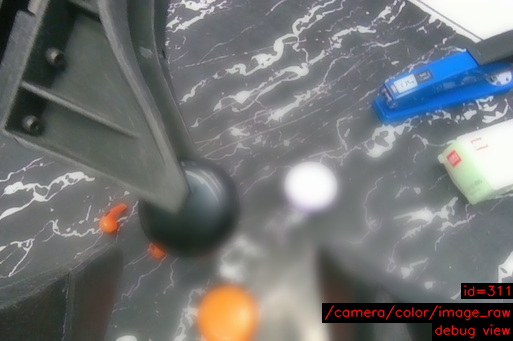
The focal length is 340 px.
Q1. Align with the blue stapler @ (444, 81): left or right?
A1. right

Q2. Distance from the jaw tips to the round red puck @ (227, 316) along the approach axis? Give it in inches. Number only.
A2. 1.0

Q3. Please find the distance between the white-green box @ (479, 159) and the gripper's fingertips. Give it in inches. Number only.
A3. 10.5

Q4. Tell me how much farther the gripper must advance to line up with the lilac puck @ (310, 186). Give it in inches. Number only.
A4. 5.2

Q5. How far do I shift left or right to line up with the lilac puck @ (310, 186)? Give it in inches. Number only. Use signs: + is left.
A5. -3.1

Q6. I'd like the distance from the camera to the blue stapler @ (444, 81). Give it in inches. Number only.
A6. 12.8

